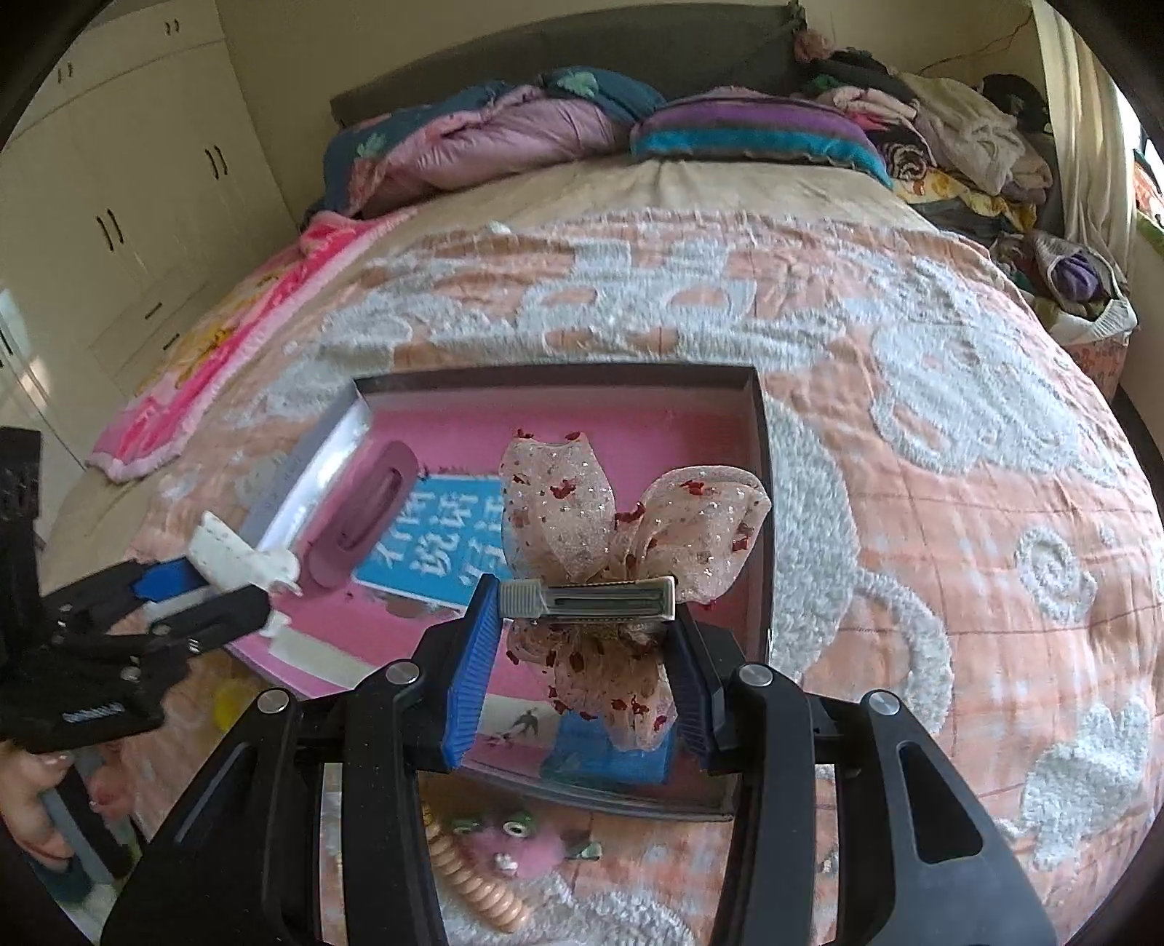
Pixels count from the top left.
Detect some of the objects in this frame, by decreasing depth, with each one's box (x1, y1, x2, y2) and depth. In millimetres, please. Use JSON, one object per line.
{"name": "pink folded quilt", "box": [347, 85, 628, 218], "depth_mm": 896}
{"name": "striped purple pillow", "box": [631, 87, 892, 188], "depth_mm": 722}
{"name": "pink box", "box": [233, 365, 774, 819], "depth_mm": 270}
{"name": "mauve hair clip", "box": [301, 441, 420, 593], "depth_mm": 255}

